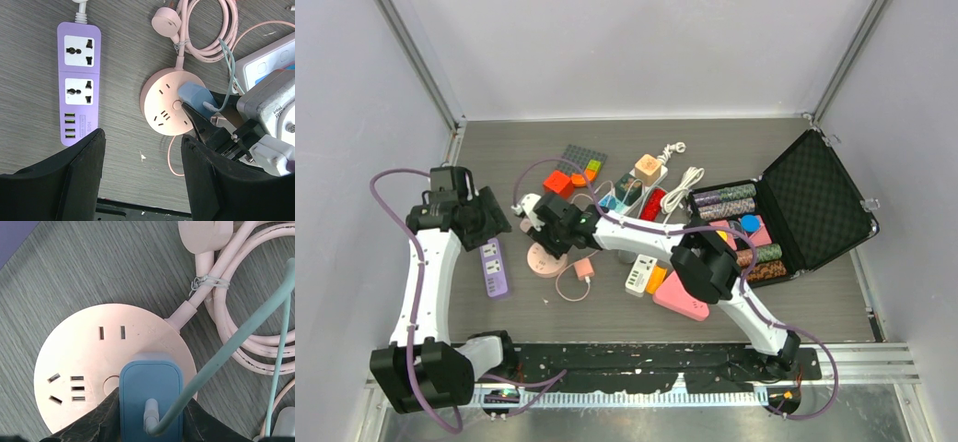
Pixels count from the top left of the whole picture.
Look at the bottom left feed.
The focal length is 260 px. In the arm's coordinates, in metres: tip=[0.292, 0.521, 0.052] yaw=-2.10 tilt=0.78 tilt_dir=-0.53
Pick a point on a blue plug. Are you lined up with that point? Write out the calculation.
Blue plug: pixel (150, 379)
Going straight down, the gripper lands at: (151, 394)
Error right in the picture ≈ 0.001 m
Error up in the picture ≈ 0.014 m
Picture right, in the arm's axes = (cos(yaw), sin(yaw)) = (cos(-2.10), sin(-2.10)) = (-0.505, -0.863)
Picture up, in the arm's axes = (-sin(yaw), cos(yaw)) = (0.863, -0.505)
Move = error right × picture right + error up × picture up = 0.001 × (-0.505, -0.863) + 0.014 × (0.863, -0.505) = (0.012, -0.008) m
Goal = tip + move = (0.292, 0.521) + (0.012, -0.008) = (0.304, 0.513) m
Distance to move = √(0.012² + (-0.008)²) = 0.014 m
Lined up (within 0.02 m)? 0.014 < 0.02, so yes
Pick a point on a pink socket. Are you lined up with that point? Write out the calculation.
Pink socket: pixel (81, 350)
Going straight down, the gripper lands at: (151, 394)
Error right in the picture ≈ -0.042 m
Error up in the picture ≈ 0.026 m
Picture right, in the arm's axes = (cos(yaw), sin(yaw)) = (cos(-2.10), sin(-2.10)) = (-0.505, -0.863)
Picture up, in the arm's axes = (-sin(yaw), cos(yaw)) = (0.863, -0.505)
Move = error right × picture right + error up × picture up = -0.042 × (-0.505, -0.863) + 0.026 × (0.863, -0.505) = (0.044, 0.023) m
Goal = tip + move = (0.292, 0.521) + (0.044, 0.023) = (0.336, 0.544) m
Distance to move = √(0.044² + 0.023²) = 0.050 m
Lined up (within 0.02 m)? 0.050 ≥ 0.02, so no
